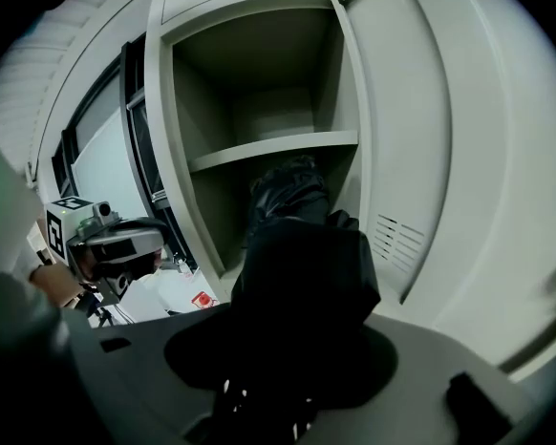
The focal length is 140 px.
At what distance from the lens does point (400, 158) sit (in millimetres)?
118

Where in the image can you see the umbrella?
[306,264]

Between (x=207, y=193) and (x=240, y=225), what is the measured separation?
0.606ft

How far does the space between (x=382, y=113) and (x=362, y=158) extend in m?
0.059

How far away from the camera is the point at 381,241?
0.172 metres

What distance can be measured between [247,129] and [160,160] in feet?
1.410

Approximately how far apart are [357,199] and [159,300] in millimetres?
1615

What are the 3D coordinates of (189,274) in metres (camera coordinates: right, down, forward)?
(-0.743, 0.431, 1.056)

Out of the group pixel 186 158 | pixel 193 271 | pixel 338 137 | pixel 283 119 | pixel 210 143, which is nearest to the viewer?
pixel 338 137

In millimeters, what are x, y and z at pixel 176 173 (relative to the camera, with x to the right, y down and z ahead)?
(-139, -69, 169)

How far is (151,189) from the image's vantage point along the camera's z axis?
91.5cm

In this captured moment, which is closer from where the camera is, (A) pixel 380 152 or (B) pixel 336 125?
(A) pixel 380 152

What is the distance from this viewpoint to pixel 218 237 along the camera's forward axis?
0.303m

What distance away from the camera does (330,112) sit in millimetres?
284

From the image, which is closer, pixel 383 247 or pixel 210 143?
pixel 383 247

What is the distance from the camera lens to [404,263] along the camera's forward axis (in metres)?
0.136

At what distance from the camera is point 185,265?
3.370 feet

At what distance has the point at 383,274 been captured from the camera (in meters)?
0.174
